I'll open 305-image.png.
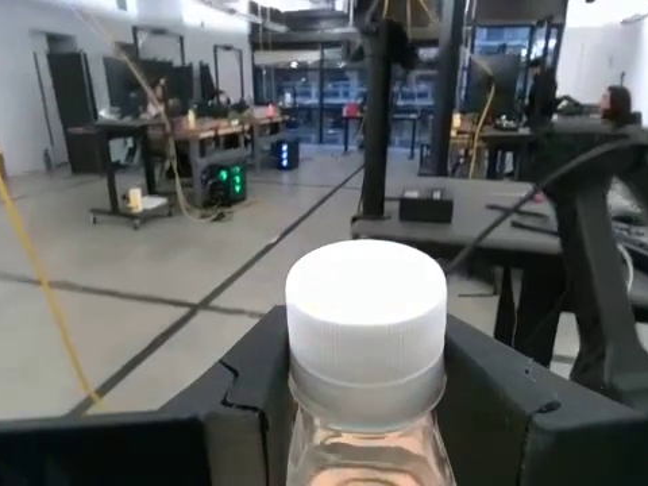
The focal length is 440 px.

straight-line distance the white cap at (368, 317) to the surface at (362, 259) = 0.019 metres
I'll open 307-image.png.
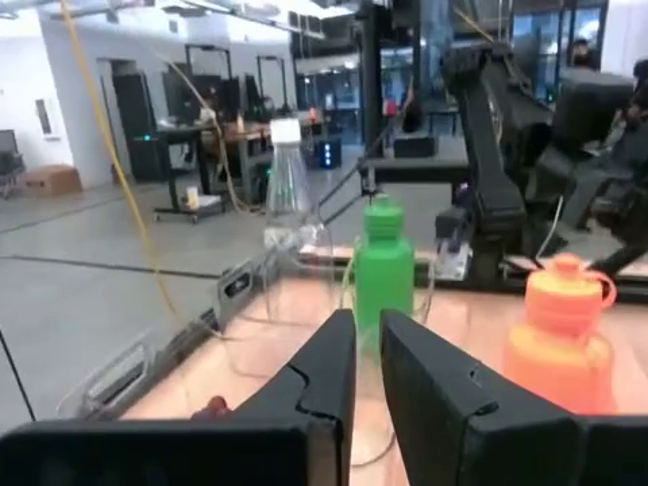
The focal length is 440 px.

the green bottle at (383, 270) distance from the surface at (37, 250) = 4.357 metres
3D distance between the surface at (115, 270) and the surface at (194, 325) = 3.061 metres
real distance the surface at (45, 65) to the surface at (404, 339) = 6.949 metres
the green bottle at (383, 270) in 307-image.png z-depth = 0.501 metres
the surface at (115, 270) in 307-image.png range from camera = 3.319 metres
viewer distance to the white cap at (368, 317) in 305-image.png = 0.076 metres
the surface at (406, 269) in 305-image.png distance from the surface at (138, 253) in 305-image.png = 3.559 metres
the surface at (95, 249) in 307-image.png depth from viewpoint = 3.866 metres
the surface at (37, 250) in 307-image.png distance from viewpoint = 3.938 metres
